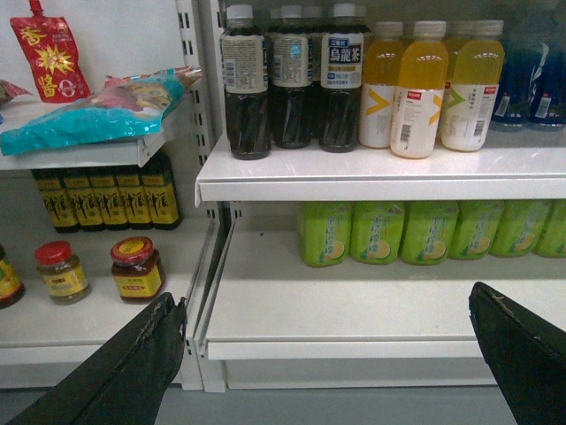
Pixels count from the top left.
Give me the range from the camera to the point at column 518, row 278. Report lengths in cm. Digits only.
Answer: 70.5
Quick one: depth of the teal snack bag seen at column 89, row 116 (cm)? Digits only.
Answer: 44.6
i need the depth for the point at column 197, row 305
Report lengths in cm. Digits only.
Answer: 67.4
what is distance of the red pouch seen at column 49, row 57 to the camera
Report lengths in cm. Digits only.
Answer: 68.1
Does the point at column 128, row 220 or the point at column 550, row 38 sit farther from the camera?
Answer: point at column 128, row 220
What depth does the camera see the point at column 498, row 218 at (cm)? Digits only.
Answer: 70.5
